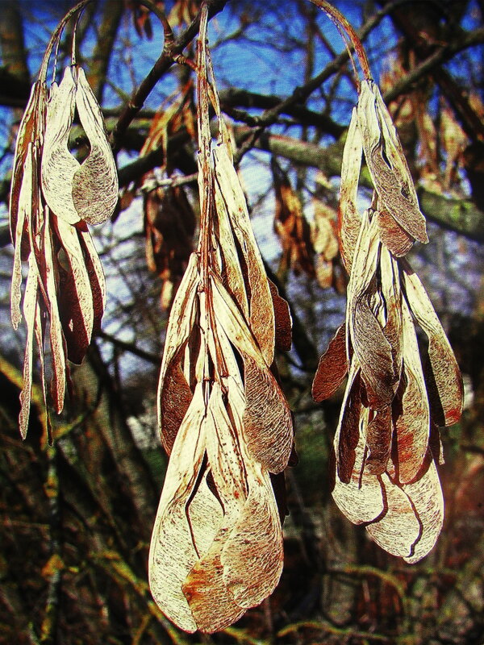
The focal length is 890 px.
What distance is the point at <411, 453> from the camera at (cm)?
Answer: Maybe 15 centimeters.
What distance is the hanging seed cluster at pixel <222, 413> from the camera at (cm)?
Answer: Maybe 14 centimeters.
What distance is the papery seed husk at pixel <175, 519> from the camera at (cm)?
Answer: Maybe 14 centimeters.
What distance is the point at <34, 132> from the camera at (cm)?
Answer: Maybe 16 centimeters.
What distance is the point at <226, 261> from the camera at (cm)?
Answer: Maybe 15 centimeters.
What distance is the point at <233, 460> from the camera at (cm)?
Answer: Maybe 14 centimeters.
